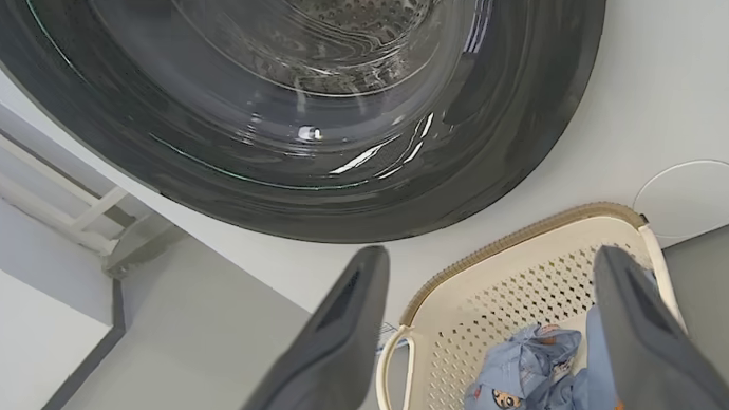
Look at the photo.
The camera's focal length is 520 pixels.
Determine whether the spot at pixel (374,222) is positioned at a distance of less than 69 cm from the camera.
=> Yes.
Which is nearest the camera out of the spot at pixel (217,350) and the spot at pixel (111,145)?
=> The spot at pixel (111,145).
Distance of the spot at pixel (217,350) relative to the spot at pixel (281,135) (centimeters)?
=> 75.3 cm.
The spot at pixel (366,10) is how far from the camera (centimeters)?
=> 44.3 cm.
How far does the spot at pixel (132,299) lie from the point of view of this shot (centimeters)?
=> 177.7 cm.
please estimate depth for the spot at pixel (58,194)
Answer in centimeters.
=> 182.6 cm.
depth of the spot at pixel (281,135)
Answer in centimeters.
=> 51.2 cm.
